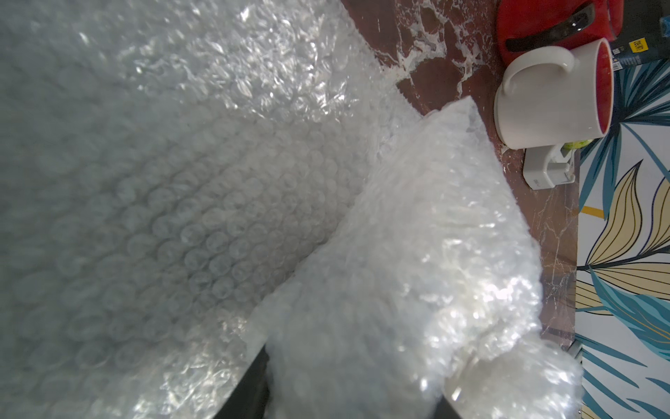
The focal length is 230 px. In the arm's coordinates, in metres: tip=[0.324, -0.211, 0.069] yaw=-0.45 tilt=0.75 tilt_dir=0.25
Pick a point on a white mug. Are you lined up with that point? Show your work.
White mug: at (555, 96)
Where the gripper would land if it went straight down: (284, 300)
Gap right in the image ≈ 0.250 m
Gap up in the image ≈ 0.149 m
Image right, in the arm's axes = (cos(yaw), sin(yaw)) = (cos(-0.45), sin(-0.45)) = (0.900, -0.435)
Image up, in the arm's axes = (-sin(yaw), cos(yaw)) = (0.435, 0.900)
Move = gap right × image right + gap up × image up = 0.250 × (0.900, -0.435) + 0.149 × (0.435, 0.900) = (0.290, 0.025) m
Target = tip + move = (0.324, -0.211) + (0.290, 0.025) = (0.614, -0.186) m
Length of the move = √(0.290² + 0.025²) = 0.291 m
Lined up (within 0.02 m)? 0.291 ≥ 0.02, so no
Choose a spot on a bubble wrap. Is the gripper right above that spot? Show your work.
Bubble wrap: at (201, 125)
Where the gripper would land if it went straight down: (284, 300)
Gap right in the image ≈ -0.042 m
Gap up in the image ≈ 0.085 m
Image right, in the arm's axes = (cos(yaw), sin(yaw)) = (cos(-0.45), sin(-0.45)) = (0.900, -0.435)
Image up, in the arm's axes = (-sin(yaw), cos(yaw)) = (0.435, 0.900)
Move = gap right × image right + gap up × image up = -0.042 × (0.900, -0.435) + 0.085 × (0.435, 0.900) = (-0.001, 0.095) m
Target = tip + move = (0.324, -0.211) + (-0.001, 0.095) = (0.323, -0.116) m
Length of the move = √((-0.001)² + 0.095²) = 0.095 m
Lined up (within 0.02 m)? 0.095 ≥ 0.02, so no
